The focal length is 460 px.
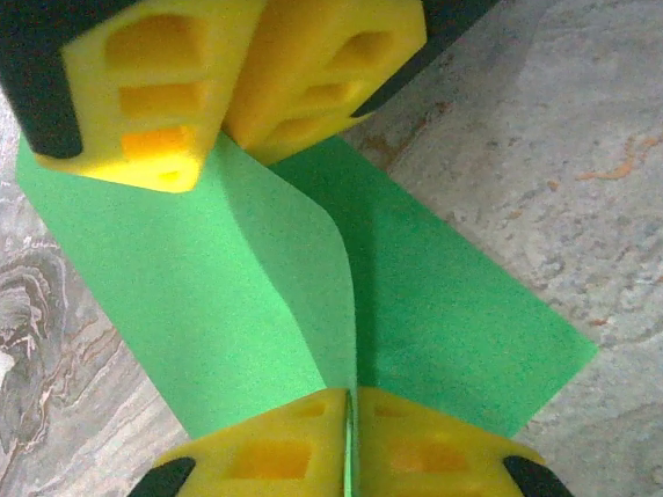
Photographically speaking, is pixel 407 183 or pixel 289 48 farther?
pixel 407 183

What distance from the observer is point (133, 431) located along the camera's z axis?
0.497ft

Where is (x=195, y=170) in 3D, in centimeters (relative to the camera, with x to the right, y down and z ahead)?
(-2.4, -1.4, 8.1)

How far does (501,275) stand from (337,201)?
4.2 cm

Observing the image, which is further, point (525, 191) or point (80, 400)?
point (80, 400)

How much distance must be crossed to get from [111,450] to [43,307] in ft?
0.216

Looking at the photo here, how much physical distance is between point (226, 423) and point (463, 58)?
11.5cm

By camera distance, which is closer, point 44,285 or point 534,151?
point 534,151

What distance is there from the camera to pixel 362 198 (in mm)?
111

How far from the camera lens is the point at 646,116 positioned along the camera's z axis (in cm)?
8.4

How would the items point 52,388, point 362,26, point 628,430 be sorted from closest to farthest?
point 362,26
point 628,430
point 52,388

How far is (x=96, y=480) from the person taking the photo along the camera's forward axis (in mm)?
160

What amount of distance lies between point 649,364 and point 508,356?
25 millimetres

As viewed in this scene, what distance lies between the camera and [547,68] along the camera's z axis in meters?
0.093

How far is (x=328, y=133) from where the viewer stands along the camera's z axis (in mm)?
90

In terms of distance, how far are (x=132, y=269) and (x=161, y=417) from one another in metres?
0.049

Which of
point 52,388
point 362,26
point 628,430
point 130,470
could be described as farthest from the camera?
point 52,388

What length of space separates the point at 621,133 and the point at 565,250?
0.025 meters

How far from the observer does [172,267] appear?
5.57 inches

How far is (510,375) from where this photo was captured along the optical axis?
9.3cm

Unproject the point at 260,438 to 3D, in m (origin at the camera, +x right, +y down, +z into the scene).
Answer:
(-0.011, 0.030, 0.071)

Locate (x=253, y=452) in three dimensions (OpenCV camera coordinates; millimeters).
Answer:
(-12, 32, 71)

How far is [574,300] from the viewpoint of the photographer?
3.48 inches
